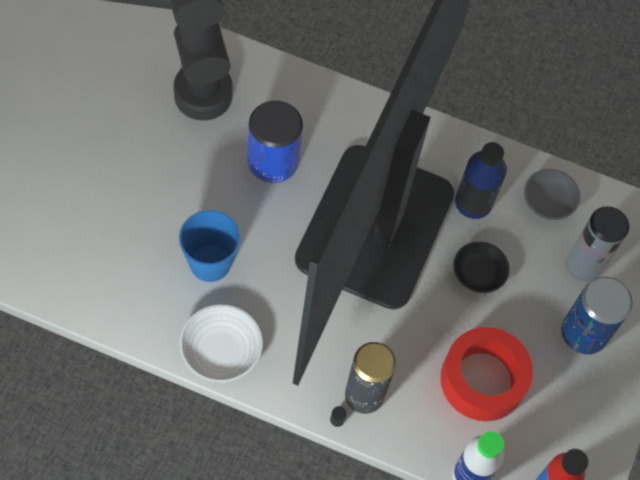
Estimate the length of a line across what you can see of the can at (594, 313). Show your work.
Real size ≈ 6.5 cm
Edges: (575, 301), (617, 329)
Size in pixels = √((617 − 575)² + (329 − 301)²) = 50 px
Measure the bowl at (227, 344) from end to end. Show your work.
Real size ≈ 10.7 cm
Edges: (180, 344), (261, 344)
Size in pixels = 261 − 180 = 81 px
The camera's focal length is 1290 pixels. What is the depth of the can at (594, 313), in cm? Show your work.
Distance from the camera = focal length × real size ÷ size in pixels = 1290 × 6.5 ÷ 50 = 167.7 cm
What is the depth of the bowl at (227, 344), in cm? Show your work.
Distance from the camera = focal length × real size ÷ size in pixels = 1290 × 10.7 ÷ 81 = 170.4 cm
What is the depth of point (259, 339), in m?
1.700
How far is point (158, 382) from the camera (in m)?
2.527
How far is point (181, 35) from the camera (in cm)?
172.9
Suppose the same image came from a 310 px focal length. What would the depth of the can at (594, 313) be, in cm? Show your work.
Distance from the camera = focal length × real size ÷ size in pixels = 310 × 6.5 ÷ 50 = 40.3 cm
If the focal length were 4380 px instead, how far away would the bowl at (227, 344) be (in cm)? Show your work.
Distance from the camera = focal length × real size ÷ size in pixels = 4380 × 10.7 ÷ 81 = 578.6 cm
